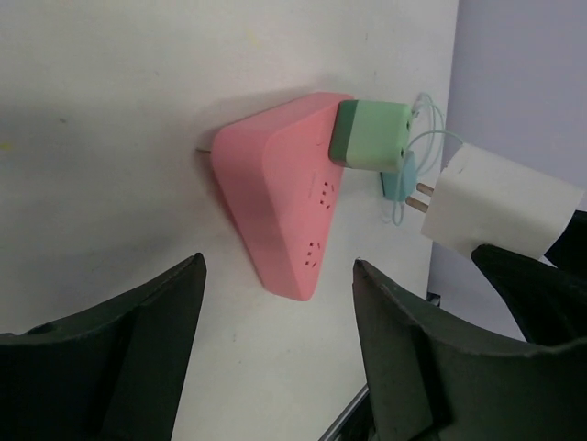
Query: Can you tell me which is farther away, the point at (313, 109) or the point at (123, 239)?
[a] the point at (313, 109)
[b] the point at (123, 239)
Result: [a]
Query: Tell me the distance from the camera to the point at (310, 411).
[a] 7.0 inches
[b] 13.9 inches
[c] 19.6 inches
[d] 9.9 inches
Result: [b]
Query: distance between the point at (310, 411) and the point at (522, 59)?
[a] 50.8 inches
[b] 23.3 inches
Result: [b]
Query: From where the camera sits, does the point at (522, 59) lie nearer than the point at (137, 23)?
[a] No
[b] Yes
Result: [a]
